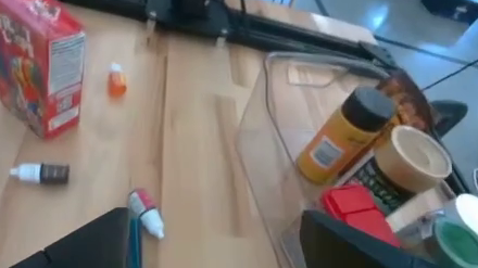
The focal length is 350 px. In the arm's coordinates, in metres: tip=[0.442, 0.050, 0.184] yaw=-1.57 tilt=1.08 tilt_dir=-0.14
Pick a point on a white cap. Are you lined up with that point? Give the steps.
White cap: at (151, 218)
Going straight down, the gripper lands: below the image
Error right in the image ≈ 0.002 m
Error up in the image ≈ 0.105 m
Image right, in the arm's axes = (cos(yaw), sin(yaw)) = (cos(-1.57), sin(-1.57)) = (0.001, -1.000)
Image up, in the arm's axes = (-sin(yaw), cos(yaw)) = (1.000, 0.001)
Move = error right × image right + error up × image up = 0.002 × (0.001, -1.000) + 0.105 × (1.000, 0.001) = (0.105, -0.002) m
New position = tip + move = (0.442, 0.050) + (0.105, -0.002) = (0.547, 0.048) m
Length of the move = √(0.105² + (-0.002)²) = 0.105 m
Lined up (within 0.02 m)? 0.105 ≥ 0.02, so no
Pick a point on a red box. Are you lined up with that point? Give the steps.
Red box: at (37, 35)
Going straight down, the gripper lands: below the image
Error right in the image ≈ -0.110 m
Error up in the image ≈ 0.189 m
Image right, in the arm's axes = (cos(yaw), sin(yaw)) = (cos(-1.57), sin(-1.57)) = (0.001, -1.000)
Image up, in the arm's axes = (-sin(yaw), cos(yaw)) = (1.000, 0.001)
Move = error right × image right + error up × image up = -0.110 × (0.001, -1.000) + 0.189 × (1.000, 0.001) = (0.189, 0.110) m
New position = tip + move = (0.442, 0.050) + (0.189, 0.110) = (0.631, 0.160) m
Length of the move = √(0.189² + 0.110²) = 0.219 m
Lined up (within 0.02 m)? 0.219 ≥ 0.02, so no
